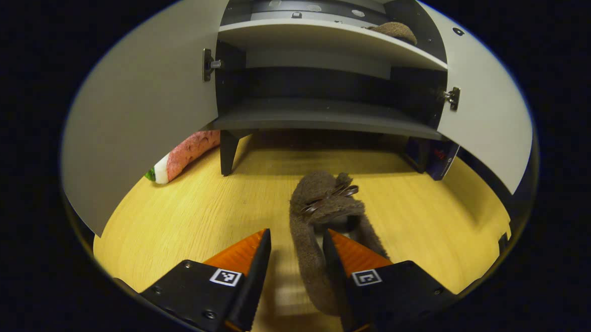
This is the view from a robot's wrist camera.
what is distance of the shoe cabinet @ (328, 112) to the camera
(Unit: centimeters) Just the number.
30.8
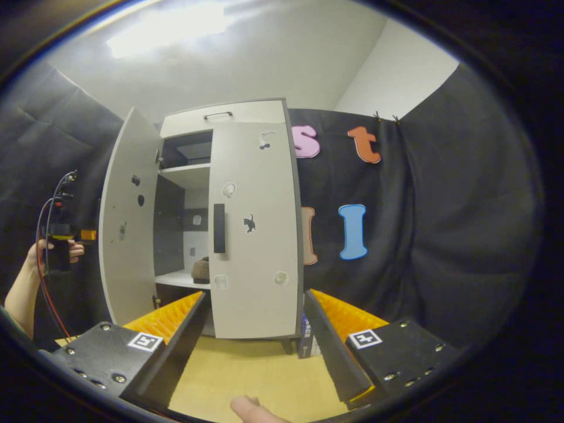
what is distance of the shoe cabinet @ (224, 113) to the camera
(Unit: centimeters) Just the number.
62.6
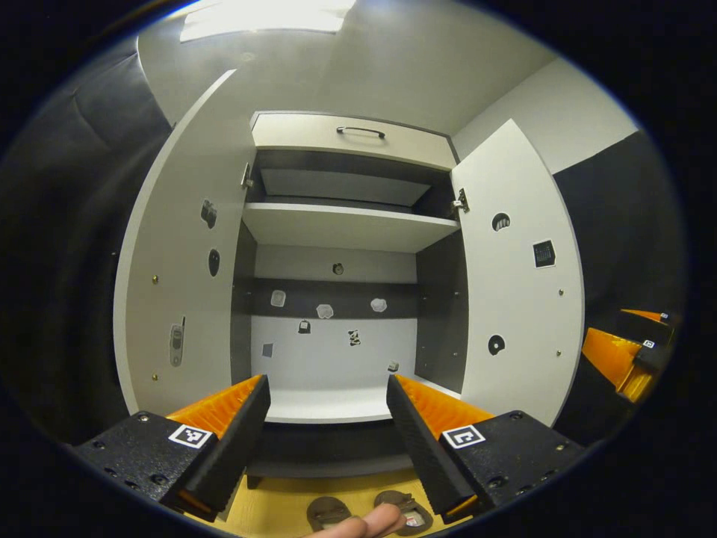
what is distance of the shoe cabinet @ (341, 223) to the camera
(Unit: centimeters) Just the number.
51.2
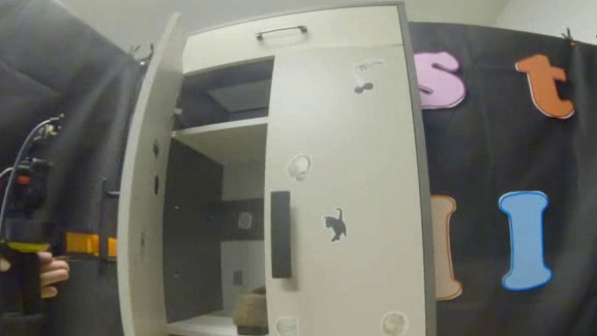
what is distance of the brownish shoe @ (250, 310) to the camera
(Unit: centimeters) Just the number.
54.6
